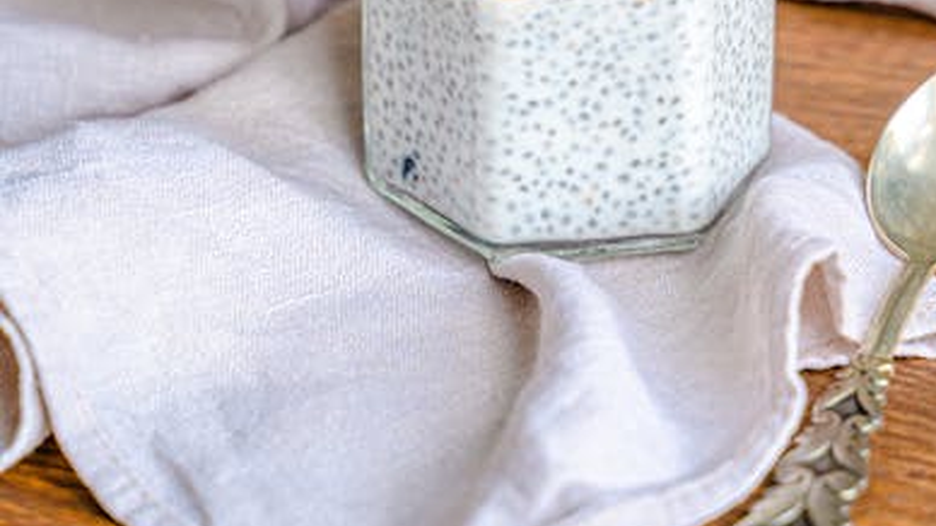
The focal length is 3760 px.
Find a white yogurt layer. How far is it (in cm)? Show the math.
Pixel: (568, 97)
Opposite edges: (365, 92), (770, 97)
Size in the image = √((770 − 365)² + (97 − 92)²) = 405 px
True size ≈ 6.6 cm
Distance from the camera = focal length × true size ÷ size in the image = 3760 × 6.6 ÷ 405 = 61.3 cm
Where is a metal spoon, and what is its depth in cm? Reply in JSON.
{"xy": [929, 228], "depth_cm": 62.4}
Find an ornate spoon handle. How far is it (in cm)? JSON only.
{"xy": [814, 491], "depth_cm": 56.2}
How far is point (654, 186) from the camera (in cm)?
61.7
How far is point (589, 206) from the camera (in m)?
0.616
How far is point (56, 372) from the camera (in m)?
0.577
